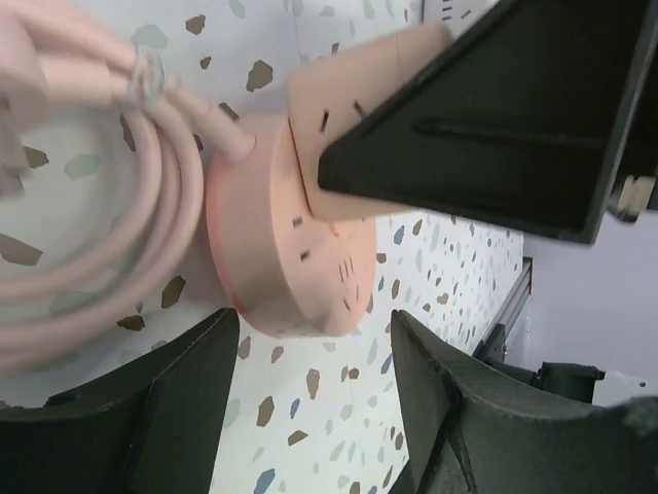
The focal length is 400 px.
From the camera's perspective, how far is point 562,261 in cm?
69.4

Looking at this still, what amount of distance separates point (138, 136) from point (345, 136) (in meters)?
0.07

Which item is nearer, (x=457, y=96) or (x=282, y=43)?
(x=457, y=96)

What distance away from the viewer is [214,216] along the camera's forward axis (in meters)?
0.14

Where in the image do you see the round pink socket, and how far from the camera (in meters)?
(279,258), 0.131 meters

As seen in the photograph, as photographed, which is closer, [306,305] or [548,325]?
[306,305]

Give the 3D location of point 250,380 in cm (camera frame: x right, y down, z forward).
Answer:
(-4.3, 6.5, 20.1)

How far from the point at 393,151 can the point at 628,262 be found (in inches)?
27.14

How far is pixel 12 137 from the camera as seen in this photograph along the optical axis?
94 mm

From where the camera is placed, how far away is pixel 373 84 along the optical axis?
4.78 inches

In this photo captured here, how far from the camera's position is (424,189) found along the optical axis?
0.12 metres

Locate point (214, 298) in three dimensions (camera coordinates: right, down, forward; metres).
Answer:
(-0.054, 0.022, 0.178)

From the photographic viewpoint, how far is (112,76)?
0.11 m

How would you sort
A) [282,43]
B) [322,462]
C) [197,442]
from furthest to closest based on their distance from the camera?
[322,462], [282,43], [197,442]

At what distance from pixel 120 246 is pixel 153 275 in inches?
0.57

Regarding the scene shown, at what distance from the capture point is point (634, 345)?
68.0 cm

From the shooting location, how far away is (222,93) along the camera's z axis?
16.9 centimetres

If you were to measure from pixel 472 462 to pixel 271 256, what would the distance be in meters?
0.09
